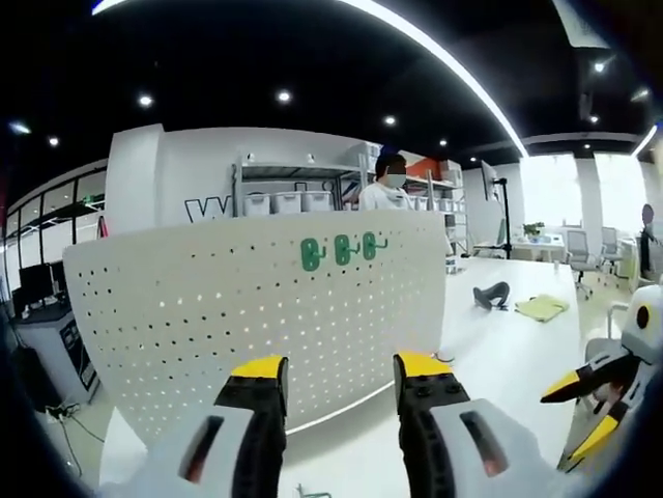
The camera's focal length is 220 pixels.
**Question:** What is the distance between the camera and point (x=387, y=130)? Measure in meters.
**Answer:** 3.39 m

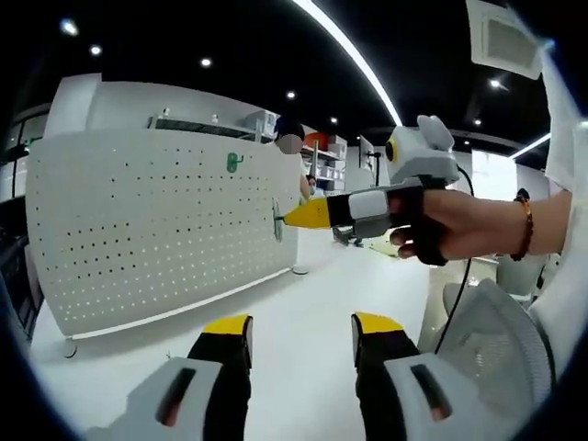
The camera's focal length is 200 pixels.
**Question:** What is the distance between the camera and point (x=295, y=337)? Measure in meters.
**Answer:** 0.32 m

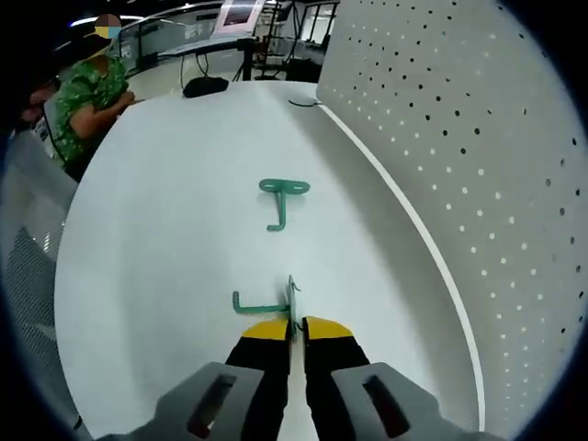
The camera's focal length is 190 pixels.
**Question:** What is the distance between the camera and point (x=257, y=259)? Measure in meters.
**Answer:** 0.14 m

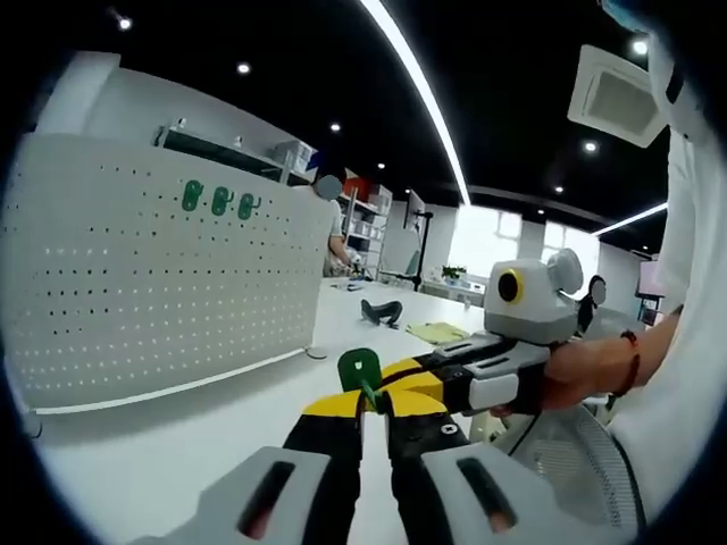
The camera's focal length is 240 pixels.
**Question:** What is the distance between the camera and point (x=348, y=307)? Measure in meters.
**Answer:** 1.12 m

